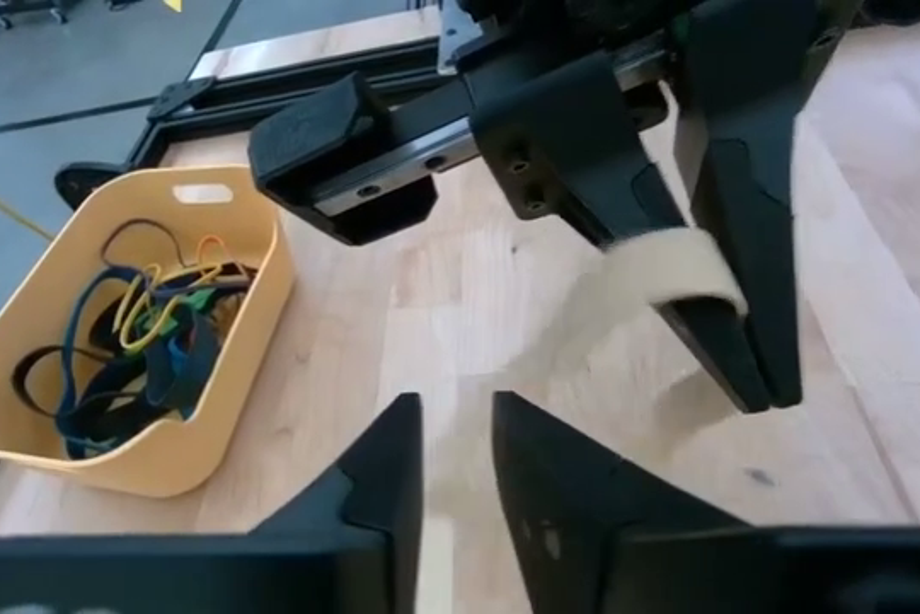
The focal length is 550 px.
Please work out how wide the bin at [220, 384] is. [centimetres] 15.2 cm.
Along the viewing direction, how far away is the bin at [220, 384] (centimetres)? 29.1 cm.
